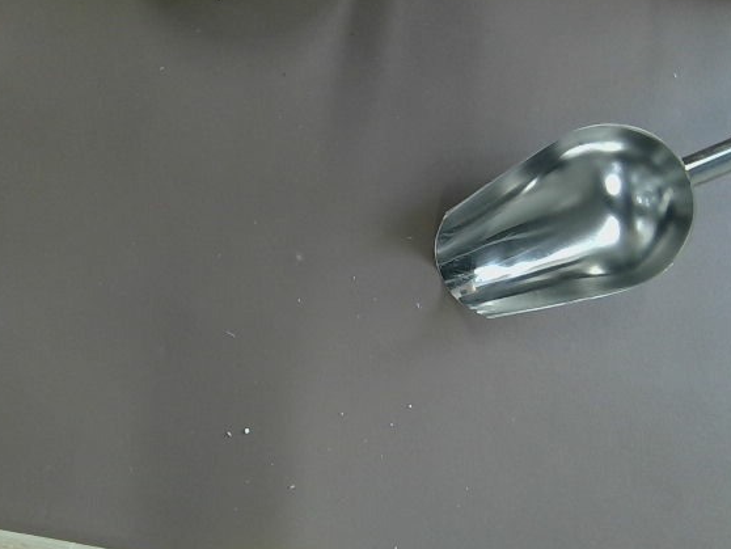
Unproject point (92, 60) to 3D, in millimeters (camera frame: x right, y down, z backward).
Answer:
(-174, -136, -383)

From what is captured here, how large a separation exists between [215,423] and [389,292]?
0.135 metres

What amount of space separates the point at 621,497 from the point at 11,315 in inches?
15.62

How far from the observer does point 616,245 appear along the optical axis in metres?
0.359

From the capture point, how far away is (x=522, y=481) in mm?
381

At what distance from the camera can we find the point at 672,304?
0.389 meters

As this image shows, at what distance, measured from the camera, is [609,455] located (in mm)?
383

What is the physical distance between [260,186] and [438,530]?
0.241m

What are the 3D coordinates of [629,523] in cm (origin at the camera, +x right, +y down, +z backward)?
(16.5, 15.6, -38.2)

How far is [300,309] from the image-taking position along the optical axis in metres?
0.380

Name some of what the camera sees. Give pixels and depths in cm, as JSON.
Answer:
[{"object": "metal scoop", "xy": [569, 219], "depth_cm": 36.0}]

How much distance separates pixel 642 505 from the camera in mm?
383

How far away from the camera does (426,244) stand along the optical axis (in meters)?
0.385

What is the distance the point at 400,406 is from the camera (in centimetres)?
38.0

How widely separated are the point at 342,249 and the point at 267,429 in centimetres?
12.1
